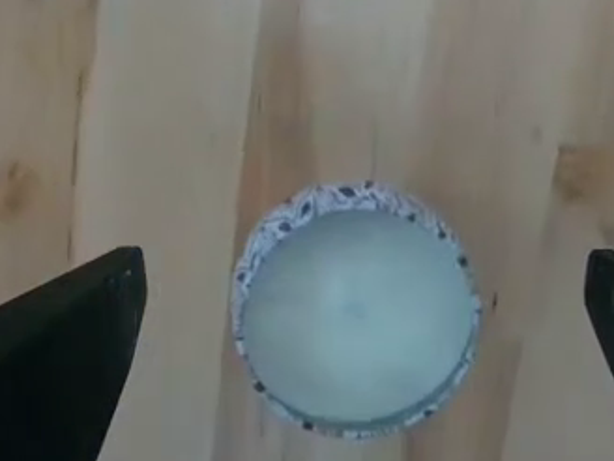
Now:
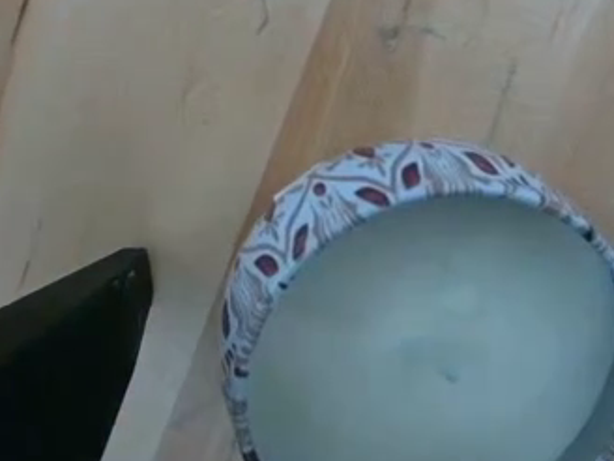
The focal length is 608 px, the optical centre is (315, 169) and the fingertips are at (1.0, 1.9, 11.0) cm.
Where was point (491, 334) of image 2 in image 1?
[376, 289]
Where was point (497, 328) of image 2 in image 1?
[379, 285]
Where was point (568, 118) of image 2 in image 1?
[422, 140]
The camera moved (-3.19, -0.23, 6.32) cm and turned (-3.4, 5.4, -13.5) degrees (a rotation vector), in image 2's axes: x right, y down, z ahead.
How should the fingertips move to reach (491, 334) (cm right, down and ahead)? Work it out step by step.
Same point in image 1: (376, 289)
Lens distortion: small
Without the rotation = (376, 289) rotated by (3.4, -5.4, 13.5) degrees = (294, 256)
Shift in x = 294 - 491 = -197 px
Pixels from centre = 294 - 315 = -21 px
Depth = (focal length * move right - pixels from centre * move ahead) / shift = (608 * (-3.19) - (-21) * 6.32) / (-197) = (-1939.52 - (-132.72)) / (-197) = -1806.8 / (-197) = 9.2 cm
Right of the camera = (x - centre x) * depth / focal length = (491 - 315) * 9.2 / 608 = 2.7 cm
Down from the camera = (y - centre y) * depth / focal length = (334 - 169) * 9.2 / 608 = 2.5 cm
From the fingertips = (right, down, depth) - fingertips = (2.7, 2.5, 9.2) - (1.0, 1.9, 11.0) = (1.7, 0.6, -1.8) cm
Would closing now pinch that exact spot? yes
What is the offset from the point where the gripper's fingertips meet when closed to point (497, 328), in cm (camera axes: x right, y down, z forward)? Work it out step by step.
Same point in image 1: (379, 285)
Lens distortion: small
Without the rotation = (379, 285) rotated by (3.4, -5.4, 13.5) degrees = (297, 253)
Shift in x = 297 - 497 = -200 px
Pixels from centre = 297 - 315 = -18 px
Depth = (focal length * move right - pixels from centre * move ahead) / shift = (608 * (-3.19) - (-18) * 6.32) / (-200) = (-1939.52 - (-113.76)) / (-200) = -1825.76 / (-200) = 9.1 cm
Right of the camera = (x - centre x) * depth / focal length = (497 - 315) * 9.1 / 608 = 2.7 cm
Down from the camera = (y - centre y) * depth / focal length = (328 - 169) * 9.1 / 608 = 2.4 cm
From the fingertips = (right, down, depth) - fingertips = (2.7, 2.4, 9.1) - (1.0, 1.9, 11.0) = (1.7, 0.5, -1.9) cm
Would closing now pinch that exact spot? yes
